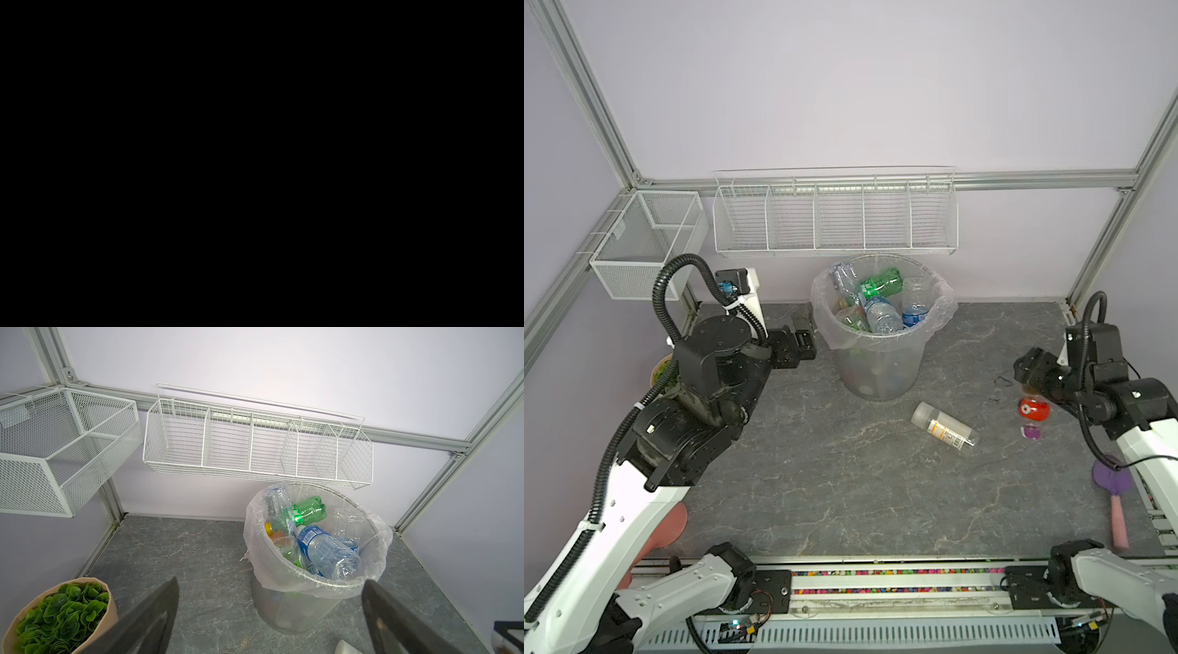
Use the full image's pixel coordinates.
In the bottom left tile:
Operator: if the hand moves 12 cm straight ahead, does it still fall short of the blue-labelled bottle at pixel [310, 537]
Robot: Yes.
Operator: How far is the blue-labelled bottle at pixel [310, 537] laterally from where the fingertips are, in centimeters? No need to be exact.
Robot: 9 right
